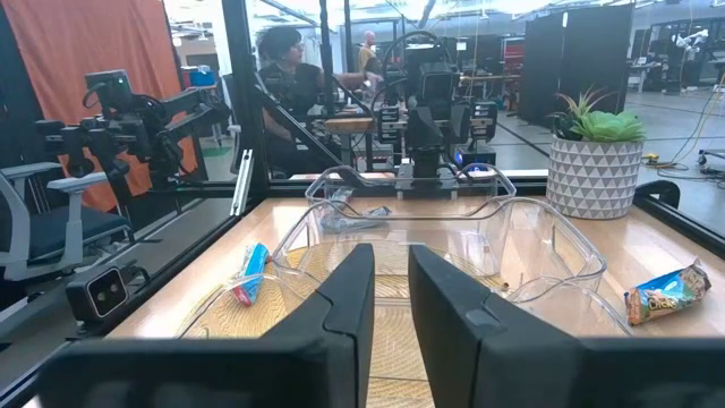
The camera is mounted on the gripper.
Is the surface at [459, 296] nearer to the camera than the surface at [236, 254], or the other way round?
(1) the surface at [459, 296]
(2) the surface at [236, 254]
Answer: 1
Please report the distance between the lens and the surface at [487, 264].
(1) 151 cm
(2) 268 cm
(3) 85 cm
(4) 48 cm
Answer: 4
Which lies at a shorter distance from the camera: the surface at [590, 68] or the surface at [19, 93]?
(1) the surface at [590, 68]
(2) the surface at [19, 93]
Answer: 2
